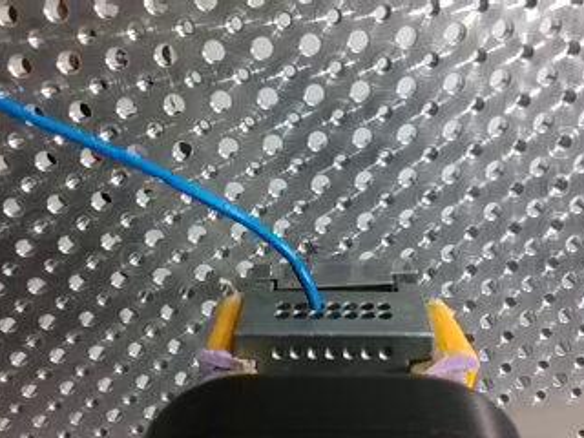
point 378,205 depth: 10.0 in
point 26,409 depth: 11.8 in
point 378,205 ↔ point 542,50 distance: 3.8 in
